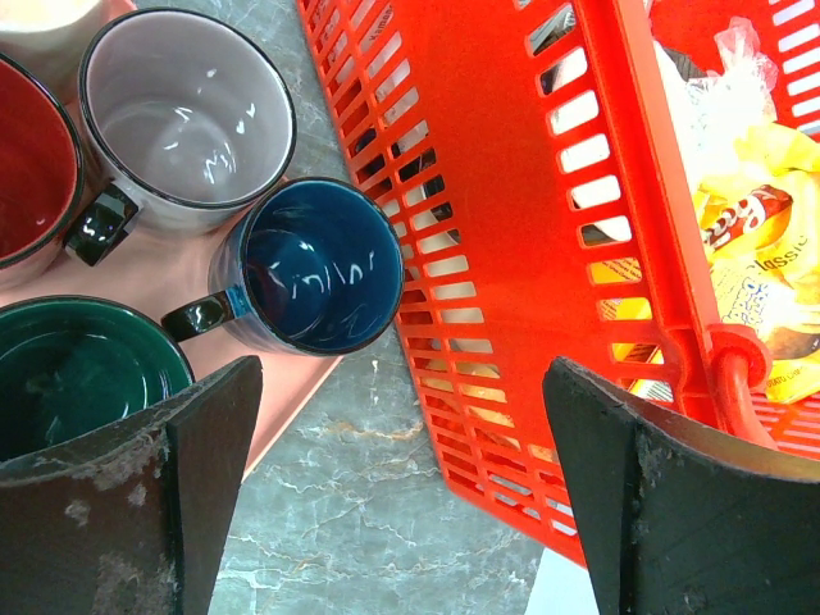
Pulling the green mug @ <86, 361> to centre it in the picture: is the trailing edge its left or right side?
left
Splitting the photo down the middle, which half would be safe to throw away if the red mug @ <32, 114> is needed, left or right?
right
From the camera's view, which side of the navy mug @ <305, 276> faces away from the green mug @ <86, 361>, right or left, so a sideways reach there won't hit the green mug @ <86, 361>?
right
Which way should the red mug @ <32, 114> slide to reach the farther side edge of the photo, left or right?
right
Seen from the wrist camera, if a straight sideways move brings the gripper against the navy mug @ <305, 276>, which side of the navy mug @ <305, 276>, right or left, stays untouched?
left
